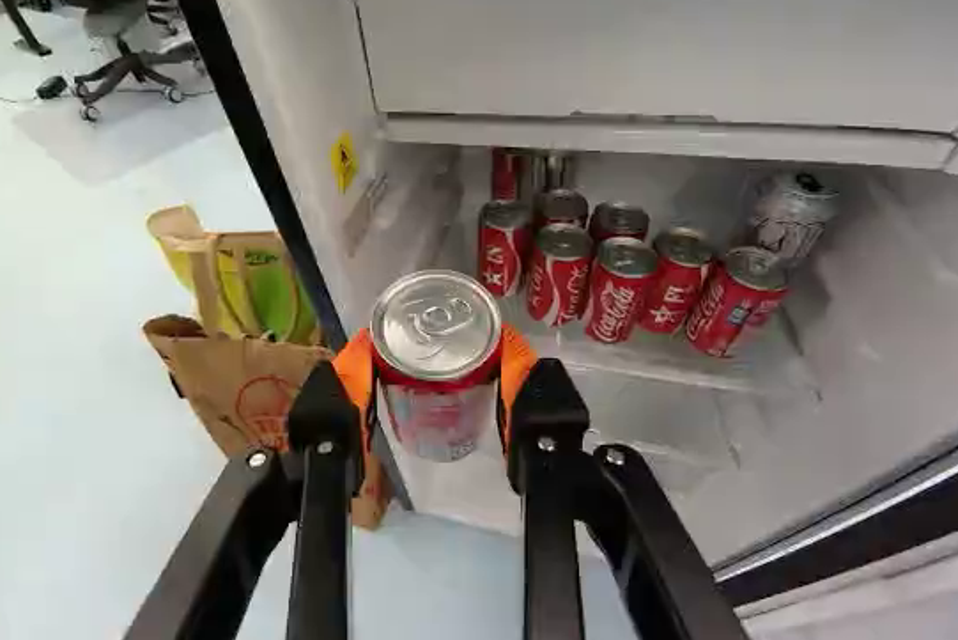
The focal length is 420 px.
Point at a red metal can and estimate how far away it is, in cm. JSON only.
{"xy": [505, 220], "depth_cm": 43.0}
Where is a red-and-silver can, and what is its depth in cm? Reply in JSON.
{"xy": [625, 261], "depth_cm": 38.2}
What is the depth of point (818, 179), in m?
0.357
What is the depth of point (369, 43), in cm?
24.9
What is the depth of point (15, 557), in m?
0.712
